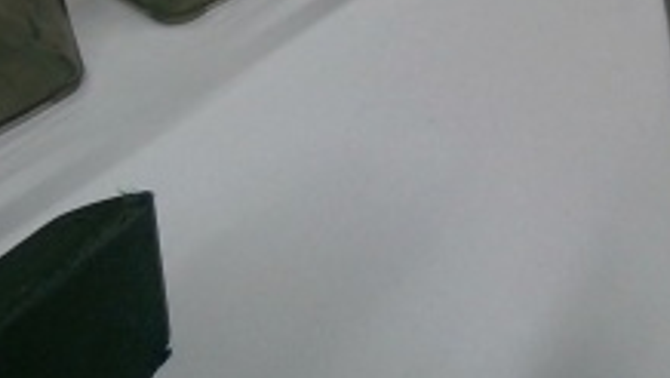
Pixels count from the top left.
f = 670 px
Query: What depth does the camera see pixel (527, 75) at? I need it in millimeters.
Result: about 221 mm
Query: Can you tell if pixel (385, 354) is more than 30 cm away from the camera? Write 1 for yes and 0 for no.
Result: 0
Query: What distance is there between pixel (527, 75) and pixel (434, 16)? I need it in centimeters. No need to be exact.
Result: about 4 cm
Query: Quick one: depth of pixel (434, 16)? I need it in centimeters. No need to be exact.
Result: about 24 cm
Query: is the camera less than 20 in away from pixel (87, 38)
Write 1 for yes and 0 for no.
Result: 1
